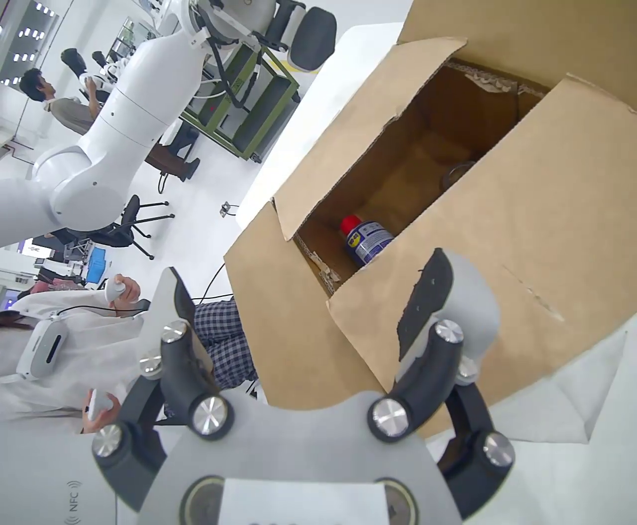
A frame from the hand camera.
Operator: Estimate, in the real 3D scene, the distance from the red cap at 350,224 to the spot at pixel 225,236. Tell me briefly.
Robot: Somewhere around 176.0 centimetres.
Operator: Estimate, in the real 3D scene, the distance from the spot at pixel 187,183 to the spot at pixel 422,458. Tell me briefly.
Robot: Somewhere around 310.6 centimetres.
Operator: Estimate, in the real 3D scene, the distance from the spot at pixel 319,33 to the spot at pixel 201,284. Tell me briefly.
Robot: Somewhere around 203.5 centimetres.
